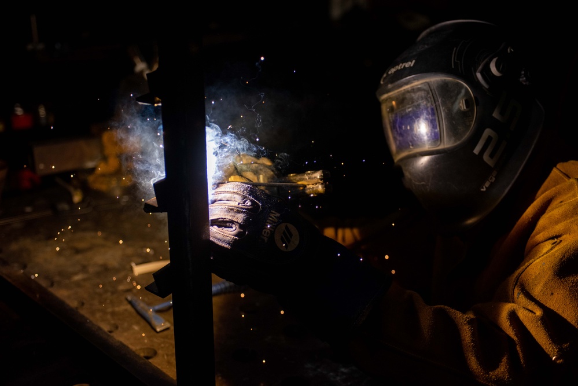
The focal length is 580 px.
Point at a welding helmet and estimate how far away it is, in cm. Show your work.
Location: (460, 119)
Endpoints: (460, 20), (460, 230)
Span in the image = 230 - 20 = 210 px
Physical span ~ 36.2 cm
Distance = focal length * physical span / span in the image = 580 * 36.2 / 210 = 100.0 cm
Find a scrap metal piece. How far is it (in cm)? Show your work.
Location: (148, 314)
Endpoints: (126, 295), (166, 328)
Span in the image = sqrt((166 - 126)**2 + (328 - 295)**2) = 52 px
Physical span ~ 10.0 cm
Distance = focal length * physical span / span in the image = 580 * 10.0 / 52 = 111.5 cm
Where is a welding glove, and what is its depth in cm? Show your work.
Location: (290, 260)
Endpoints: (210, 205), (367, 312)
Span in the image = sqrt((367 - 210)**2 + (312 - 205)**2) = 190 px
Physical span ~ 25.0 cm
Distance = focal length * physical span / span in the image = 580 * 25.0 / 190 = 76.3 cm
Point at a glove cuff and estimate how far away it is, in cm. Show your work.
Location: (338, 293)
Endpoints: (309, 327), (363, 261)
Span in the image = sqrt((363 - 309)**2 + (327 - 261)**2) = 85 px
Physical span ~ 11.6 cm
Distance = focal length * physical span / span in the image = 580 * 11.6 / 85 = 79.2 cm
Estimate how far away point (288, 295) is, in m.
0.784
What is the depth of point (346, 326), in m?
0.782
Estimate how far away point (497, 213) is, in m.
1.020
